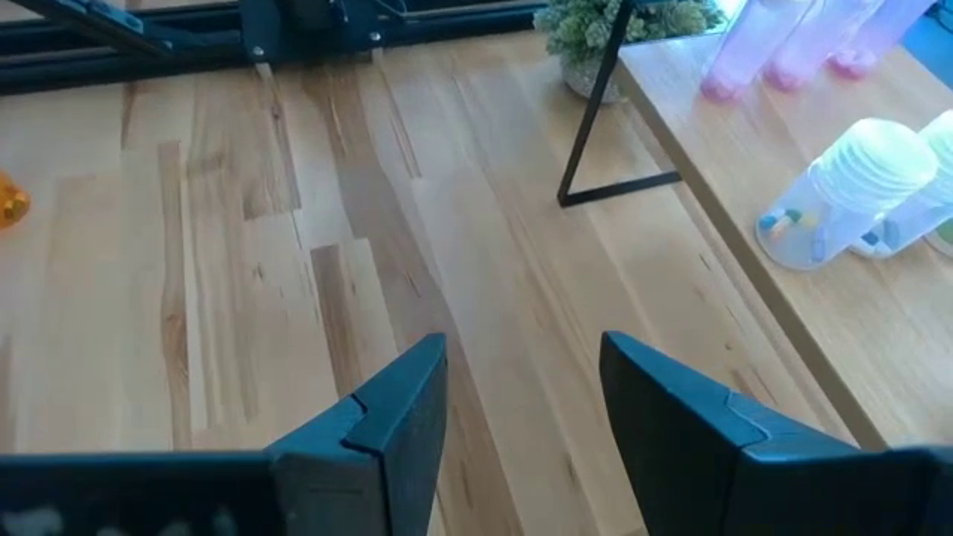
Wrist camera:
Estimate the distance from the camera to the orange bottle. Use centimetres. Answer in a sentence.

I'd estimate 34.6 cm.

How far left or right should I steer the arm to line up with the orange bottle? Use centimetres. Tell me briefly.

Should be 35.2 cm to the left.

